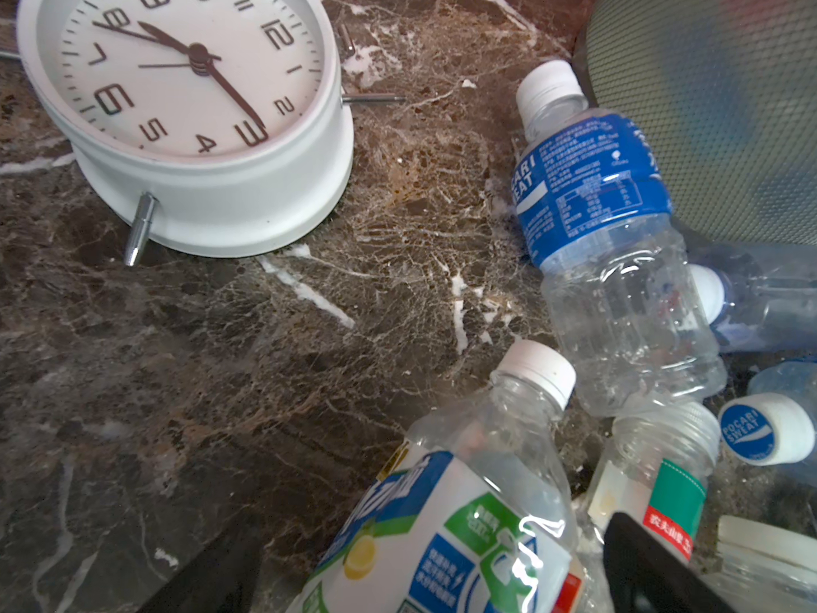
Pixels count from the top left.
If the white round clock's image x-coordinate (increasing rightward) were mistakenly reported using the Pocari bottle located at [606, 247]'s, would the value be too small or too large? Too large.
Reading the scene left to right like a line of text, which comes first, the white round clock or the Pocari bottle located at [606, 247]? The white round clock.
